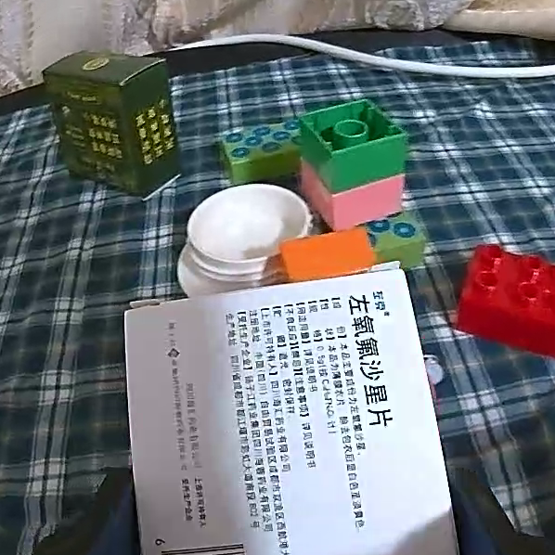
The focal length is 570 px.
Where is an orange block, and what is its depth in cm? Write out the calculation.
Pixel: (329, 255)
Opposite edges: (283, 263), (371, 247)
Size in the image = √((371 − 283)² + (263 − 247)²) = 89 px
True size ≈ 3.2 cm
Depth = focal length × true size ÷ size in the image = 570 × 3.2 ÷ 89 = 20.5 cm
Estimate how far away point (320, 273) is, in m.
0.19
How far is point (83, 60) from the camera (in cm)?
25.3
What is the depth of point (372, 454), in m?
0.11
